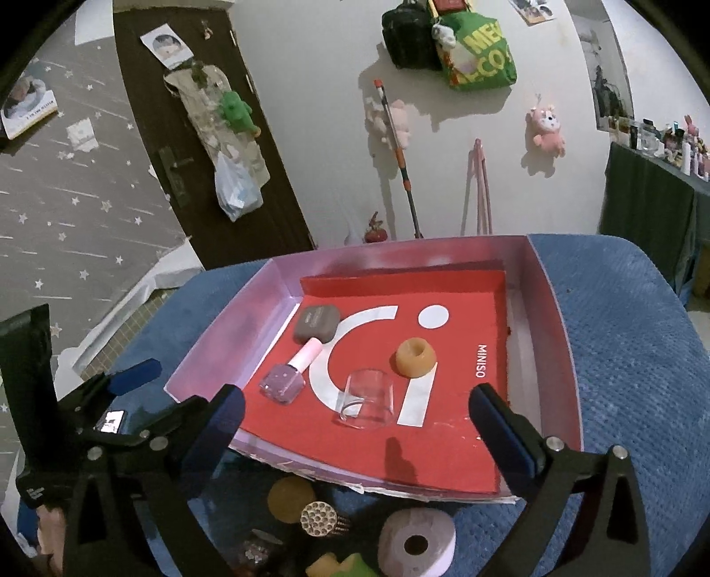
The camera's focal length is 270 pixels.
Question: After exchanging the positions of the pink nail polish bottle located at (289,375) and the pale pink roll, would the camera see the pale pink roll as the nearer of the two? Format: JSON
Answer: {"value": "no"}

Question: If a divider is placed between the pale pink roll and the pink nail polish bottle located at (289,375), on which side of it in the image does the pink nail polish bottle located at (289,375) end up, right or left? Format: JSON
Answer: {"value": "left"}

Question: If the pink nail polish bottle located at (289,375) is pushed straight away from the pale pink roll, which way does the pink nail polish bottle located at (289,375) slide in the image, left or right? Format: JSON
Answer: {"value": "left"}

